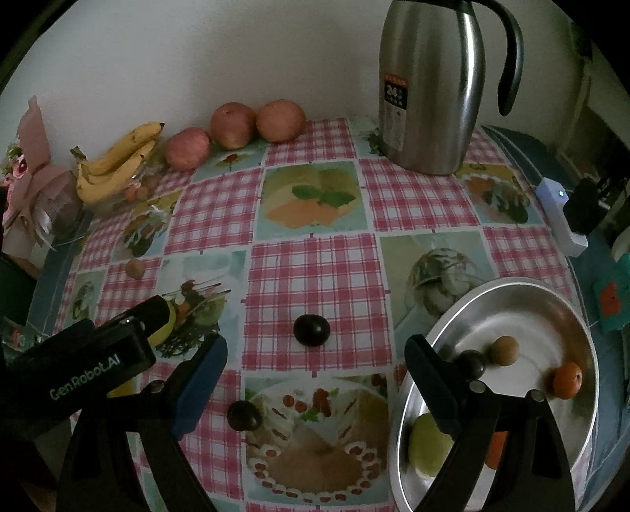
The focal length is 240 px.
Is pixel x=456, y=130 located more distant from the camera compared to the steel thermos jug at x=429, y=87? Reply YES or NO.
YES

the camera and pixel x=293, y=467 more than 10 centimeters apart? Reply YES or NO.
YES

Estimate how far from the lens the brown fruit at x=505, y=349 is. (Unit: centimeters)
I'd estimate 14 centimeters.

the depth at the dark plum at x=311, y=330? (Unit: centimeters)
The camera is 17 centimeters from the dark plum at x=311, y=330.

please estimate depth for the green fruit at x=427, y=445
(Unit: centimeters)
11 centimeters or so.

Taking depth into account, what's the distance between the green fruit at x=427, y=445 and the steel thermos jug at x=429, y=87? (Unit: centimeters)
approx 31 centimeters

